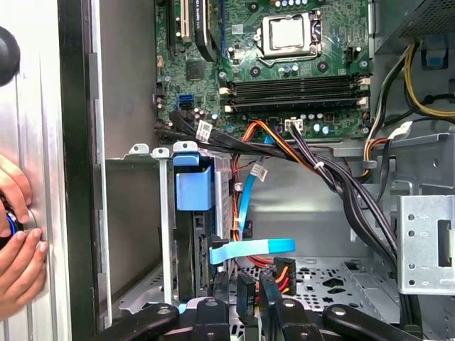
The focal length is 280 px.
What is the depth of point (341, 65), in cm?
31.1
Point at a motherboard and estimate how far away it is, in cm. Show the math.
Pixel: (283, 63)
Endpoints: (157, 69), (370, 69)
Span in the image = 370 - 157 = 213 px
Actual span ~ 24.4 cm
Depth = focal length * actual span / span in the image = 280 * 24.4 / 213 = 32.1 cm
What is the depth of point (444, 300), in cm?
18.2
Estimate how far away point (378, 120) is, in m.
0.300
